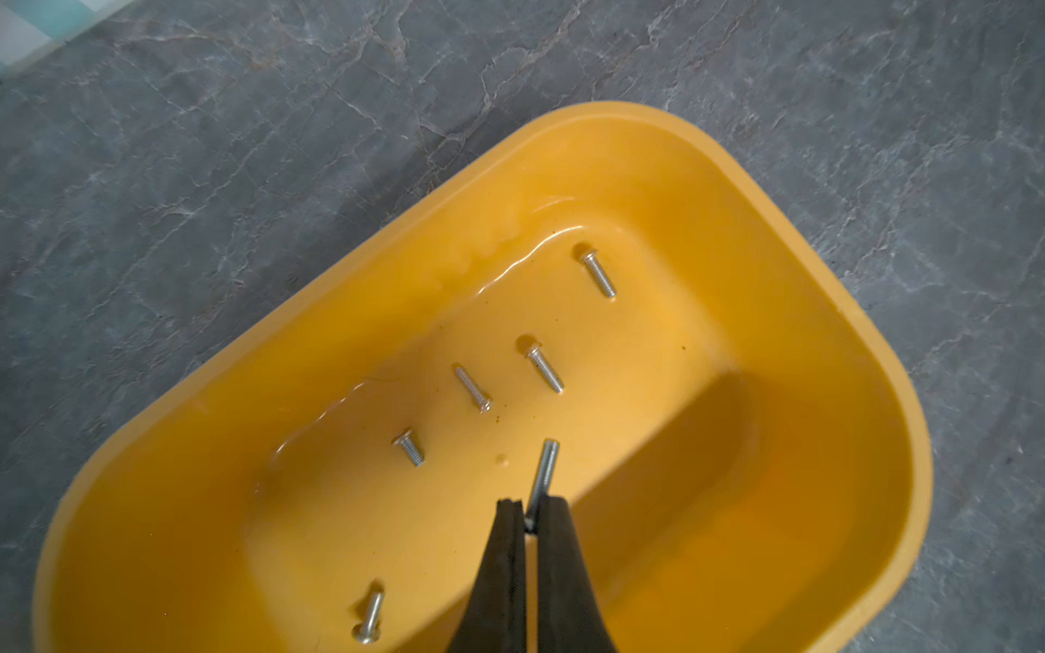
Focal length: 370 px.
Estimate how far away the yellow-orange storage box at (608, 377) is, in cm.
11.1
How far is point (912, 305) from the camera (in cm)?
17.4
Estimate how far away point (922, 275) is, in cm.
17.6
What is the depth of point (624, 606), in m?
0.151
